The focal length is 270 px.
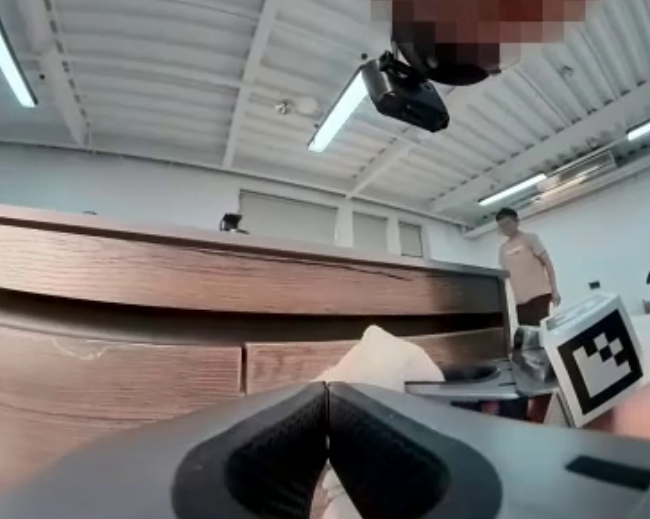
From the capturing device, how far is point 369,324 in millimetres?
294

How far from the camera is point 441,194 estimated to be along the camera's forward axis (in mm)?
4845

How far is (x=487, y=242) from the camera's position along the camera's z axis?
17.900 feet

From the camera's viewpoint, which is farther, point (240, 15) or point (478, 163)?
point (478, 163)

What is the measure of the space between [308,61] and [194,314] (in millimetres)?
2765

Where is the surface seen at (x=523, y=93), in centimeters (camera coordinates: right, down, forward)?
(229.6, -190.5, 237.9)

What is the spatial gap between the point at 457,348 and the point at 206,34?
2831mm

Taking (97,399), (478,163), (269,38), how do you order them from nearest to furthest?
(97,399) → (269,38) → (478,163)

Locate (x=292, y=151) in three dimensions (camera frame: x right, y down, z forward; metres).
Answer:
(-0.453, -1.515, 3.587)

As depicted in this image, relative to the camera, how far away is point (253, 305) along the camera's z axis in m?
0.238

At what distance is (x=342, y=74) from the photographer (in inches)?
92.56

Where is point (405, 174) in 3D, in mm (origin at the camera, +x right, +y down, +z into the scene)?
(1325, -1400, 4209)

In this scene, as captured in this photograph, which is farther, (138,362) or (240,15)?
(240,15)

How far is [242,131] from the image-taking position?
10.254 ft

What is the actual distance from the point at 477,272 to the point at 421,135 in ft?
10.513

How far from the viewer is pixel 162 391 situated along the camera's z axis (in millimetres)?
192

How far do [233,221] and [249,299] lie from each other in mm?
480

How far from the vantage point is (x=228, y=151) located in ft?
10.481

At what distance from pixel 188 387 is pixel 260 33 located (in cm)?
248.2

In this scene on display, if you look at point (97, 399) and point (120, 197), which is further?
point (120, 197)

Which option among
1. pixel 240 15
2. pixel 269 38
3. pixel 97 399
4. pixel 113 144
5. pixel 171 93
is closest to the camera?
pixel 97 399

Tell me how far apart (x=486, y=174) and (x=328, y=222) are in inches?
110.58

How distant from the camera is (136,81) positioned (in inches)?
84.78
